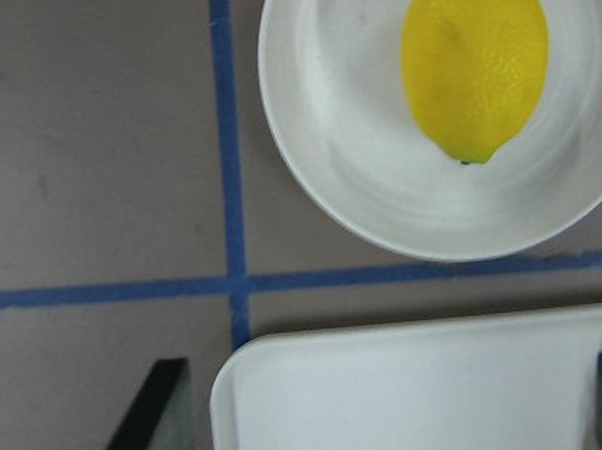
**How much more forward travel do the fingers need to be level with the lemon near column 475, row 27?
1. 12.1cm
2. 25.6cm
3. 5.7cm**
1.

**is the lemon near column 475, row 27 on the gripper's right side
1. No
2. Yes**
2.

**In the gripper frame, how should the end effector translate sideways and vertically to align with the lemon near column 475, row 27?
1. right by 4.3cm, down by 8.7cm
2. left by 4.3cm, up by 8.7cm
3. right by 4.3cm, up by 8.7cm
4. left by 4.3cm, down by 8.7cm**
3.

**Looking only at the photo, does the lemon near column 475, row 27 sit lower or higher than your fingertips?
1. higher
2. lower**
1.

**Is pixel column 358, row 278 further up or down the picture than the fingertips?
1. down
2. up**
2.

